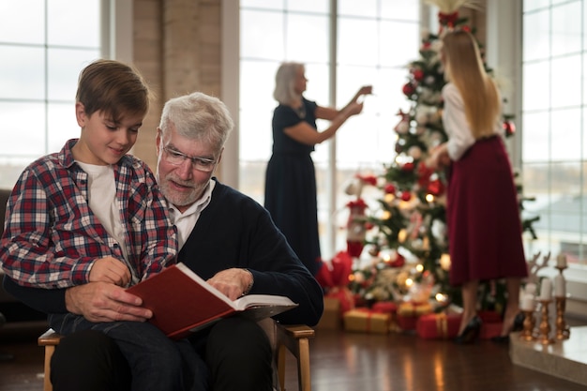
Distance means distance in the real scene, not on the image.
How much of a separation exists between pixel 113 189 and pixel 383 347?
272 cm

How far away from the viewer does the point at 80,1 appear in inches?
226

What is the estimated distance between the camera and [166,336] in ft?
6.69

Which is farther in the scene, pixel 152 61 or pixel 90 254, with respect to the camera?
pixel 152 61

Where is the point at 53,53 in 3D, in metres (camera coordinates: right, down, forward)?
(-1.64, -0.97, 5.66)

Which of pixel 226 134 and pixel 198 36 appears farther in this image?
pixel 198 36

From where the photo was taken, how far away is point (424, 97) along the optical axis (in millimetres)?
5504

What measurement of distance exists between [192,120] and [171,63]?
344cm

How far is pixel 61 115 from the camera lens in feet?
18.7

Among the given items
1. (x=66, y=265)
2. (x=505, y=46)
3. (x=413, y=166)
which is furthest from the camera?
(x=505, y=46)

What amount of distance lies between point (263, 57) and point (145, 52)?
94 cm

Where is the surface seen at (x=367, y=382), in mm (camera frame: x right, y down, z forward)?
(337, 854, 3777)

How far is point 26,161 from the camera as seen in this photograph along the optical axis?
5609mm

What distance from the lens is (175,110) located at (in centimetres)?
228

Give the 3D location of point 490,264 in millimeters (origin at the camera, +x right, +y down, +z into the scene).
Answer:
(1104, 388, 4617)

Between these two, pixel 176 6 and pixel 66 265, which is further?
pixel 176 6

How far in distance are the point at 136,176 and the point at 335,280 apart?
3255mm

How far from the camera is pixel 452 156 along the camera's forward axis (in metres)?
4.70

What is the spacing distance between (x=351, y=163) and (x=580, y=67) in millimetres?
1827

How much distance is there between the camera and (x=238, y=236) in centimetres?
238

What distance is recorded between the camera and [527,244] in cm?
641

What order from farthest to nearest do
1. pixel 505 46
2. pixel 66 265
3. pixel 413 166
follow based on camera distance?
pixel 505 46
pixel 413 166
pixel 66 265

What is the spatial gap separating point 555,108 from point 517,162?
1.80 ft
